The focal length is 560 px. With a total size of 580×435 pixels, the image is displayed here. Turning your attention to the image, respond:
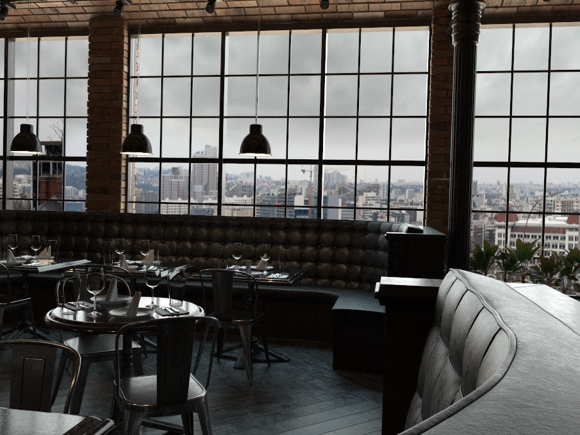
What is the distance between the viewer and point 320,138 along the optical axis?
658cm

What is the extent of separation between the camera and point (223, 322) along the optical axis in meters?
4.26

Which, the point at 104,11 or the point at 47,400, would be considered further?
the point at 104,11

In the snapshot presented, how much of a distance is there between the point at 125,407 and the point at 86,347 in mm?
1029

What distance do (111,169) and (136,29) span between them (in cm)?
178

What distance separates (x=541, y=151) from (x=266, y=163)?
3143 millimetres

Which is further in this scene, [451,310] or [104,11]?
[104,11]

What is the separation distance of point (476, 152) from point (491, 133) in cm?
26

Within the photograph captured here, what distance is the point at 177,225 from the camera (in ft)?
21.0

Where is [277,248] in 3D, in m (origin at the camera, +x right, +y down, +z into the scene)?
(-0.14, 0.35, 6.14)

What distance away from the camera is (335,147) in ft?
21.8

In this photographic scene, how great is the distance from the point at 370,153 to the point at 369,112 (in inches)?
18.9

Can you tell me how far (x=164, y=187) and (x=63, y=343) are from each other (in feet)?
12.3

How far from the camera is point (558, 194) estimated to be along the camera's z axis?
6.21 meters

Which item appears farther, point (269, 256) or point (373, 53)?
point (373, 53)

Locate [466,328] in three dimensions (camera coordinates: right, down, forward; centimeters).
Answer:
(30, 19, 95)

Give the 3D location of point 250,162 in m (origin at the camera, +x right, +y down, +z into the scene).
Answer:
(-0.48, -0.67, 6.80)

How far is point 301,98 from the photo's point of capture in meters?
6.70

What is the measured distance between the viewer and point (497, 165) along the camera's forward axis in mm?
6304

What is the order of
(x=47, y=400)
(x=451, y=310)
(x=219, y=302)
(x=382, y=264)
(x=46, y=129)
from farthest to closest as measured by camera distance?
(x=46, y=129) > (x=382, y=264) > (x=219, y=302) > (x=47, y=400) > (x=451, y=310)

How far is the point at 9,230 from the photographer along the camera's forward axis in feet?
21.4

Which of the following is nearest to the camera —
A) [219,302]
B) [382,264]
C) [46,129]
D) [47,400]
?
[47,400]

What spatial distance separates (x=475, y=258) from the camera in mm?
6025
